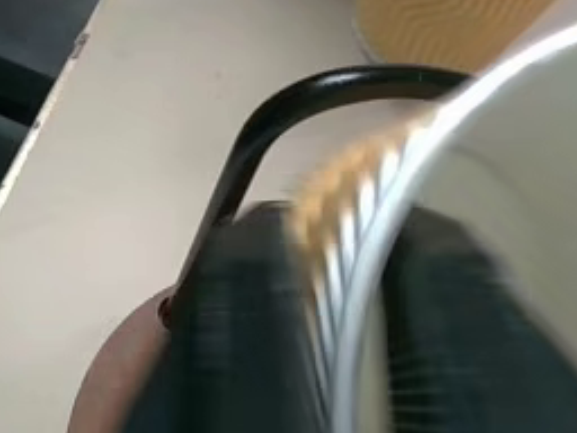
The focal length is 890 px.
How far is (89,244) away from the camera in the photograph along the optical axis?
253 millimetres

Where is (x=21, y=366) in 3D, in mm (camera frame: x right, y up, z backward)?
(-70, -39, -234)

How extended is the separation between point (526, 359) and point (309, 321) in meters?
0.017

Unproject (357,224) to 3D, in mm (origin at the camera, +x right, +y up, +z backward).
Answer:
(6, -1, -80)

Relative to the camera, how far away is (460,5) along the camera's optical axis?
0.876ft

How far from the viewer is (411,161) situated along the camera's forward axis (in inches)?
3.31

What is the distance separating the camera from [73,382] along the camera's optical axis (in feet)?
0.774

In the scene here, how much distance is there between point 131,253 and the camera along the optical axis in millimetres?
256

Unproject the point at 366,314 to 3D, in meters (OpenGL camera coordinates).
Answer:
(0.007, -0.008, -0.077)

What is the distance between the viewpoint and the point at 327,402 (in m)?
0.074

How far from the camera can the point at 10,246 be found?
0.246m

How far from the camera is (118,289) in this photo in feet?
0.819

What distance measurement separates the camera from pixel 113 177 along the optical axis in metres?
0.264
